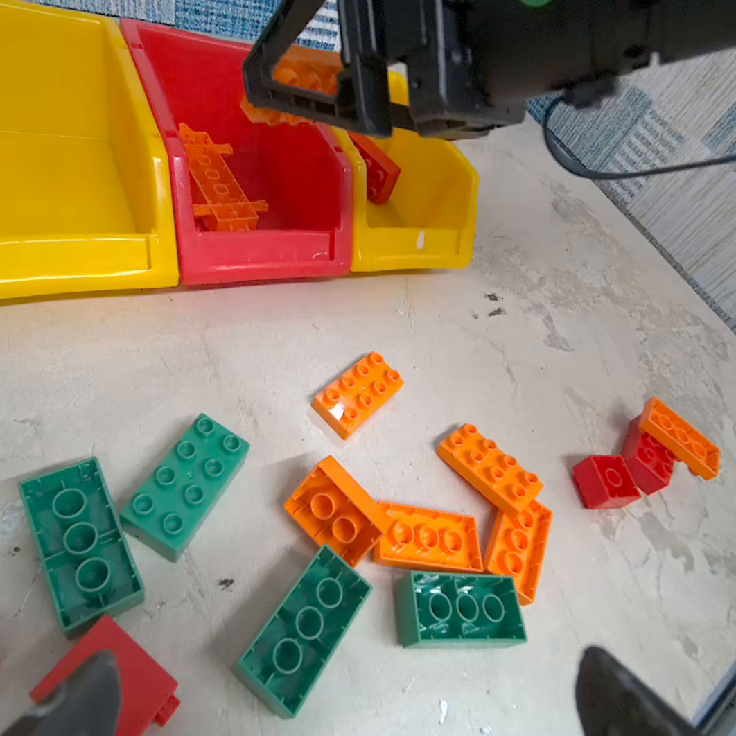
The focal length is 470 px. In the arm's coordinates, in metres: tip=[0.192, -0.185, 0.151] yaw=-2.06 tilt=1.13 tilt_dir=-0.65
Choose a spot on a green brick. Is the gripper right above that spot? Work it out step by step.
Green brick: pixel (283, 662)
Going straight down, the gripper lands at: (233, 722)
Error right in the image ≈ 0.016 m
Error up in the image ≈ 0.020 m
Image right, in the arm's axes = (cos(yaw), sin(yaw)) = (cos(-2.06), sin(-2.06)) = (-0.470, -0.883)
Image up, in the arm's axes = (-sin(yaw), cos(yaw)) = (0.883, -0.470)
Move = error right * image right + error up * image up = 0.016 * (-0.470, -0.883) + 0.020 * (0.883, -0.470) = (0.010, -0.024) m
Target = tip + move = (0.192, -0.185) + (0.010, -0.024) = (0.202, -0.209) m
Distance to move = sqrt(0.010^2 + (-0.024)^2) = 0.026 m
Lined up (within 0.02 m)? 0.026 >= 0.02, so no
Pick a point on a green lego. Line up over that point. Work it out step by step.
Green lego: pixel (93, 579)
Going straight down, the gripper lands at: (233, 722)
Error right in the image ≈ -0.069 m
Error up in the image ≈ 0.046 m
Image right, in the arm's axes = (cos(yaw), sin(yaw)) = (cos(-2.06), sin(-2.06)) = (-0.470, -0.883)
Image up, in the arm's axes = (-sin(yaw), cos(yaw)) = (0.883, -0.470)
Move = error right * image right + error up * image up = -0.069 * (-0.470, -0.883) + 0.046 * (0.883, -0.470) = (0.073, 0.039) m
Target = tip + move = (0.192, -0.185) + (0.073, 0.039) = (0.265, -0.146) m
Distance to move = sqrt(0.073^2 + 0.039^2) = 0.083 m
Lined up to begin with (within 0.02 m)? 0.083 >= 0.02, so no
